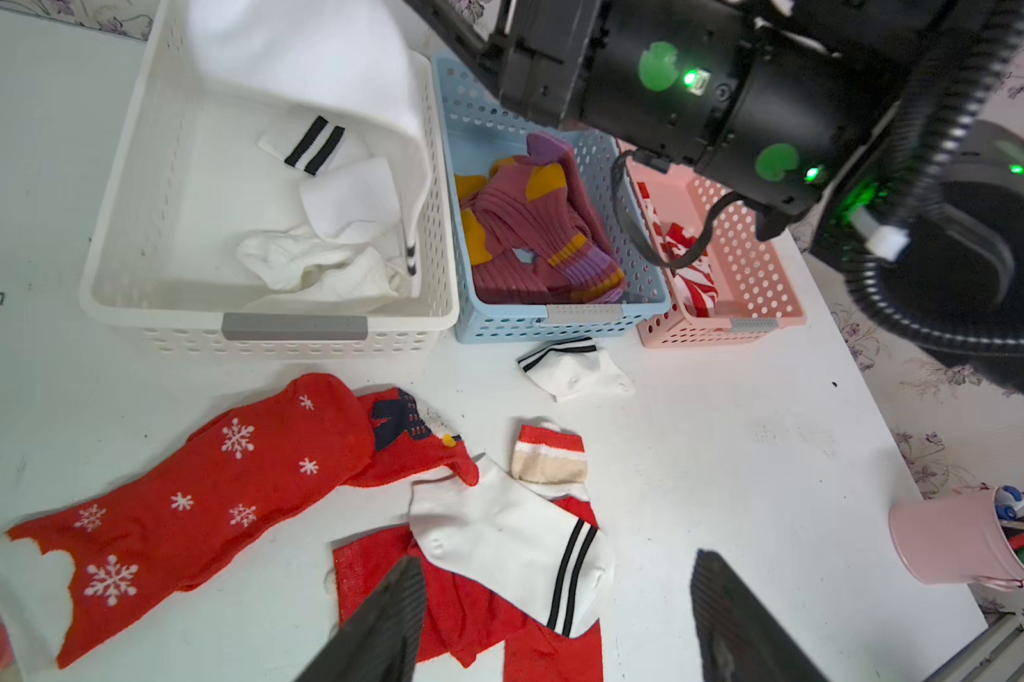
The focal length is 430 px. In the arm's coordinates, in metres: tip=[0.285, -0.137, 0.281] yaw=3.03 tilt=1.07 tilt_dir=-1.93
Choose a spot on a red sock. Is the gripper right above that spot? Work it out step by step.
Red sock: pixel (468, 625)
Where the gripper would land: (405, 602)
Gap right in the picture ≈ 0.043 m
Gap up in the picture ≈ -0.013 m
Picture right, in the arm's axes = (cos(yaw), sin(yaw)) = (cos(3.03), sin(3.03)) = (-0.994, 0.111)
Picture up, in the arm's axes = (-sin(yaw), cos(yaw)) = (-0.111, -0.994)
Move = gap right × picture right + gap up × picture up = 0.043 × (-0.994, 0.111) + (-0.013) × (-0.111, -0.994) = (-0.041, 0.018) m
Goal = tip + move = (0.285, -0.137) + (-0.041, 0.018) = (0.244, -0.119) m
Length of the move = √((-0.041)² + 0.018²) = 0.045 m
Lined up (within 0.02 m)? 0.045 ≥ 0.02, so no
